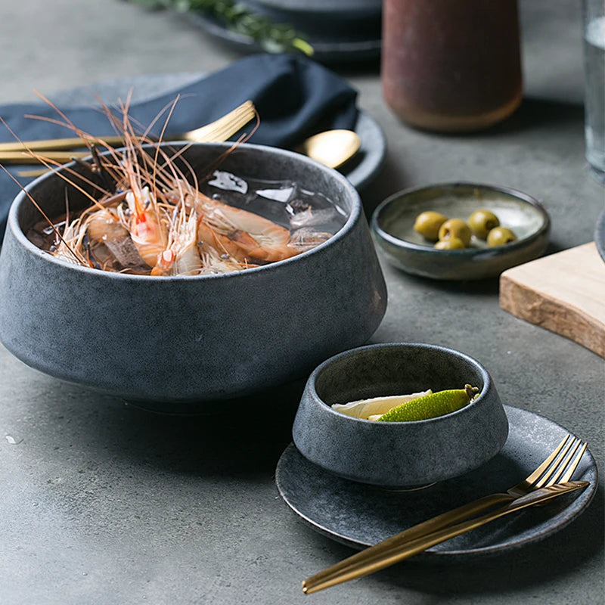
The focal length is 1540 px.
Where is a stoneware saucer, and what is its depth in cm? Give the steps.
Position in the image: (414, 507)
Endpoints: (291, 507), (595, 485)
Apparent size = √((595 - 291)² + (507 - 485)²) = 305 px
Real size ≈ 13.7 cm
Depth = focal length · real size / apparent size = 1540 · 13.7 / 305 = 69.2 cm
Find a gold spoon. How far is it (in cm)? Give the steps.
Position in the image: (311, 147)
Endpoints: (0, 162), (360, 144)
Apparent size = √((360 - 0)² + (162 - 144)²) = 360 px
Real size ≈ 24.0 cm
Depth = focal length · real size / apparent size = 1540 · 24.0 / 360 = 102.7 cm
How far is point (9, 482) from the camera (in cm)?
74.6
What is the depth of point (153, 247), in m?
0.78
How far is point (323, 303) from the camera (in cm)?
73.7
